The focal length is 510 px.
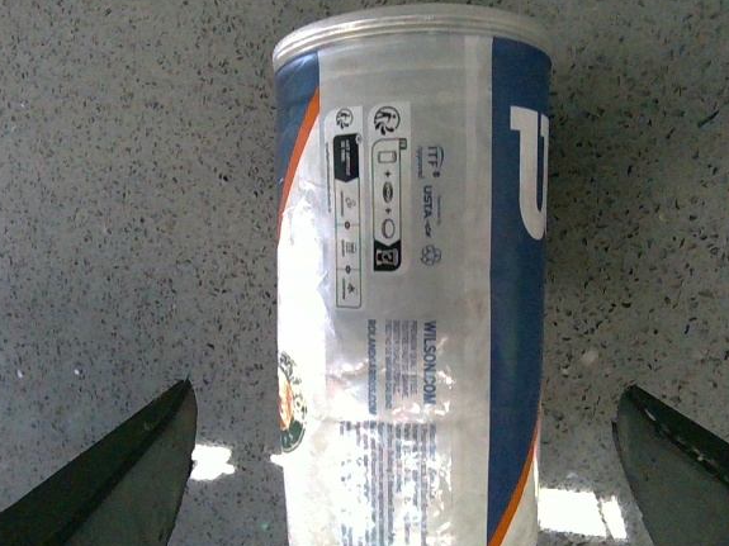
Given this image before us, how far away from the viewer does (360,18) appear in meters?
0.104

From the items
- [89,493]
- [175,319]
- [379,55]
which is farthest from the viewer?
[175,319]

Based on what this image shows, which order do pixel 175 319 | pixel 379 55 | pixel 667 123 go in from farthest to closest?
pixel 175 319 → pixel 667 123 → pixel 379 55

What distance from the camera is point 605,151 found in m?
0.159

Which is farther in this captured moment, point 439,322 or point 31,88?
point 31,88

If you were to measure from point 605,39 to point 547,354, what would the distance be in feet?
0.330

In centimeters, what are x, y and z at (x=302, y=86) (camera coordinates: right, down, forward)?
(-1.4, -4.1, 11.1)

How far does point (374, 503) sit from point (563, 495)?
0.093 m

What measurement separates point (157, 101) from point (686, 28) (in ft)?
0.653

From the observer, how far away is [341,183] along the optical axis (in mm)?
109

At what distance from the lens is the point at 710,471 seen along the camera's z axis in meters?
0.074

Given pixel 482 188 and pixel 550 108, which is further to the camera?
pixel 550 108

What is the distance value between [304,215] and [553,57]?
103 millimetres

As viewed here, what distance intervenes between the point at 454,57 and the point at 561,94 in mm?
75

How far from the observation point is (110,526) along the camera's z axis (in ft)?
0.232

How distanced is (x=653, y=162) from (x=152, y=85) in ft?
0.657

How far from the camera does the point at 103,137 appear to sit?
237 mm

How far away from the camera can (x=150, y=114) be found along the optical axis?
22.5cm

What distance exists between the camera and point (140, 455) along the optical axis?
77 millimetres

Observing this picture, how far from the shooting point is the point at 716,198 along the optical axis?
0.490 feet

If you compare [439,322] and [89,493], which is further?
[439,322]

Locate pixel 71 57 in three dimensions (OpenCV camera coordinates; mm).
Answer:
(-140, -103, 239)

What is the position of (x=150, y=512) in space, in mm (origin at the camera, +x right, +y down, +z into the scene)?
(-35, 39, 81)
